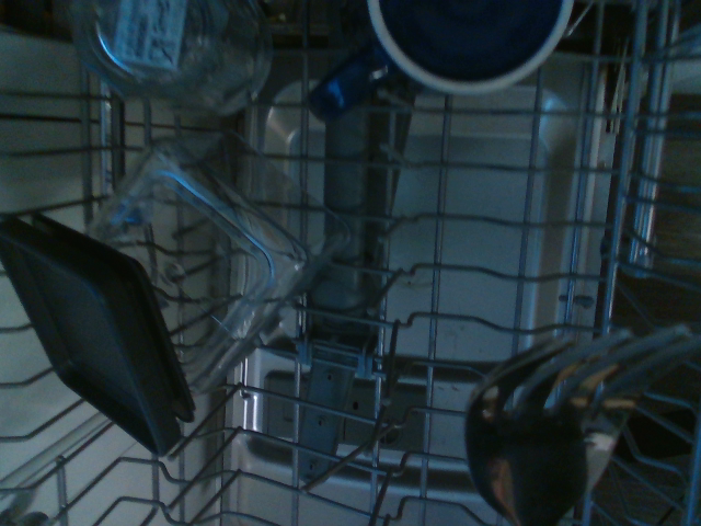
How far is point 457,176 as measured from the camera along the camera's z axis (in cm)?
45.5
